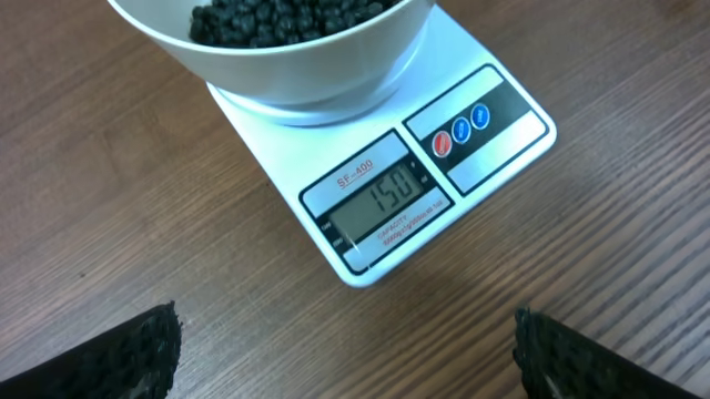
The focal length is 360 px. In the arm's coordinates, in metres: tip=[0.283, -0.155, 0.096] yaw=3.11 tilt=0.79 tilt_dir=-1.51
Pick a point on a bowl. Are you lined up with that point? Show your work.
Bowl: at (300, 77)
Where the gripper would land if lowered straight down: (373, 326)
Offset right in the picture ≈ -0.025 m
Offset up in the picture ≈ 0.097 m
Picture right, in the arm's axes = (cos(yaw), sin(yaw)) = (cos(3.11), sin(3.11)) = (-1.000, 0.032)
Picture up, in the arm's axes = (-sin(yaw), cos(yaw)) = (-0.032, -1.000)
Move = offset right × picture right + offset up × picture up = -0.025 × (-1.000, 0.032) + 0.097 × (-0.032, -1.000) = (0.022, -0.098) m
New position = tip + move = (0.283, -0.155) + (0.022, -0.098) = (0.305, -0.253) m
Length of the move = √(0.022² + (-0.098)²) = 0.100 m
Lined up (within 0.02 m)? 0.100 ≥ 0.02, so no
